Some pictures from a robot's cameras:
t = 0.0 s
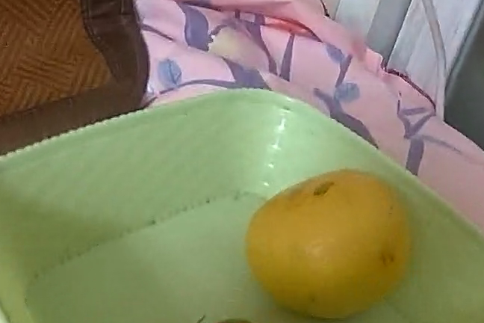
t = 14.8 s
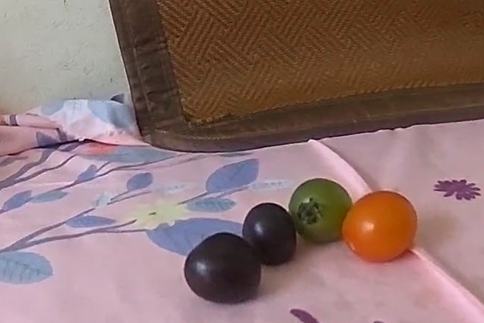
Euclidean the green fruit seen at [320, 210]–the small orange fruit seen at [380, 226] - 28 millimetres
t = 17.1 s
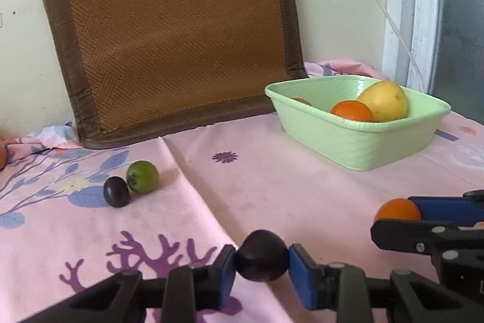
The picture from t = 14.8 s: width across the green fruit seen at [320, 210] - 25 millimetres
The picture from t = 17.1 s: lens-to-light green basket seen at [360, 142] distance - 245 millimetres
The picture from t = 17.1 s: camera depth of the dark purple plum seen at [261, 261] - 144 millimetres
